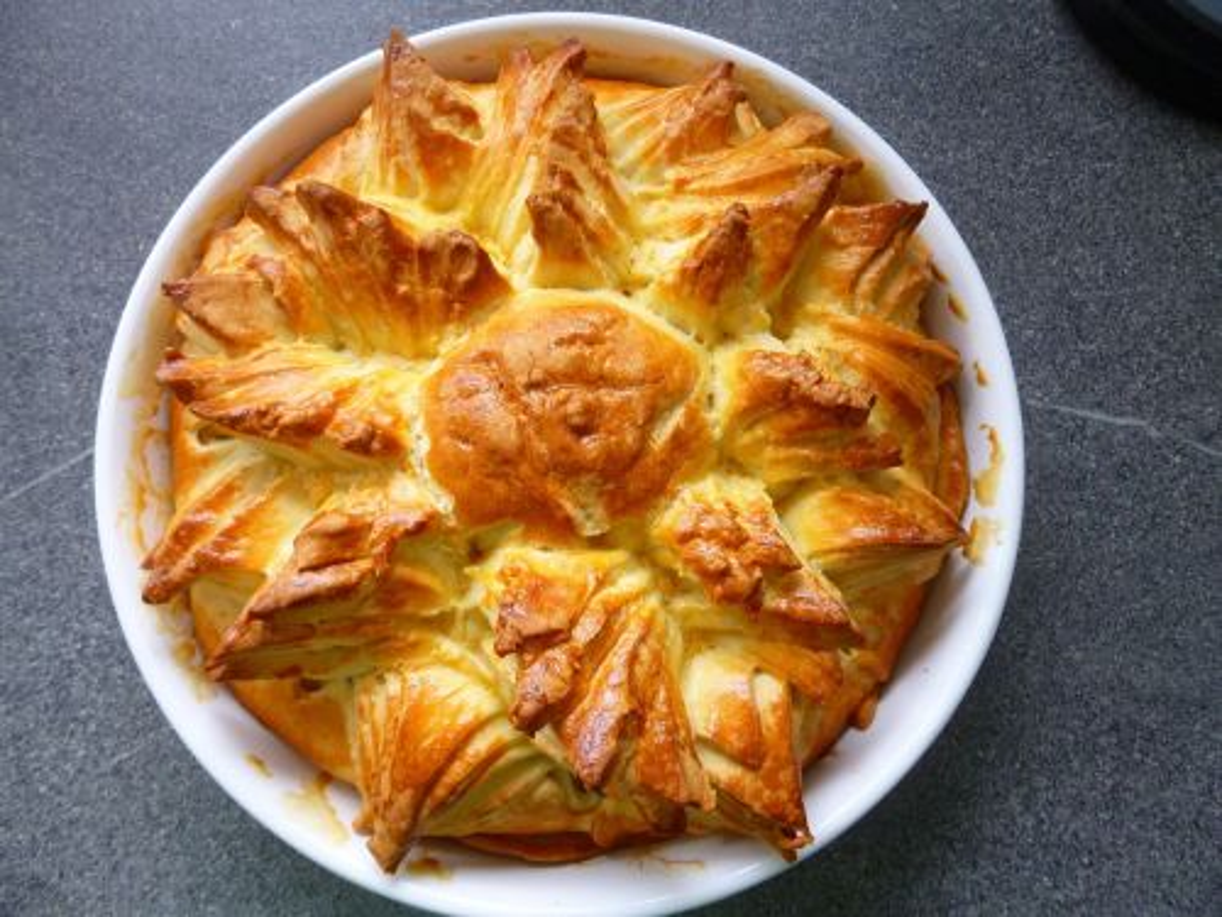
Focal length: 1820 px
**Determine whether the baked bread at (x=563, y=460) is located at a distance greater than 1300 millimetres from the camera. (Y/N)**
N

**Q: distance between the baked bread at (x=563, y=460) and the round center of bread at (x=563, y=416) in mm?**
13 millimetres

**Check whether the distance from the camera to the round center of bread at (x=563, y=416) is below 260 millimetres. (Y/N)**
N

**Looking at this photo, what's the depth of the surface at (x=607, y=284) in mm?**
573 millimetres

**distance from camera to the surface at (x=580, y=174) in mm?**
573 millimetres

**Need depth of the surface at (x=531, y=580) from the camera. (Unit: mm)**
546 millimetres

**distance the surface at (x=580, y=174) and the surface at (x=607, y=284)
(Unit: mm)**
36 millimetres

